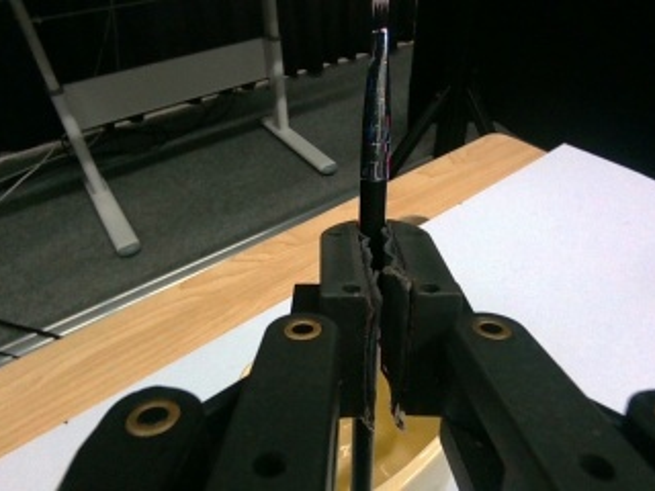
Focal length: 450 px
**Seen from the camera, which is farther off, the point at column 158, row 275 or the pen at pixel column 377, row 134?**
point at column 158, row 275

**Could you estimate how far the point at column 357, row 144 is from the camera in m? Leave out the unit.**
1.808

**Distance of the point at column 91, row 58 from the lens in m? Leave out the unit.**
1.715

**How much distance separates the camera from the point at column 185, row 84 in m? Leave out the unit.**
1.575

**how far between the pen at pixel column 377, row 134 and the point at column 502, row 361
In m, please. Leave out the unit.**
0.058

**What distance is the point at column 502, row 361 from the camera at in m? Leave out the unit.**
0.065

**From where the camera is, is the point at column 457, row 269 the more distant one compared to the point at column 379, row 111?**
yes

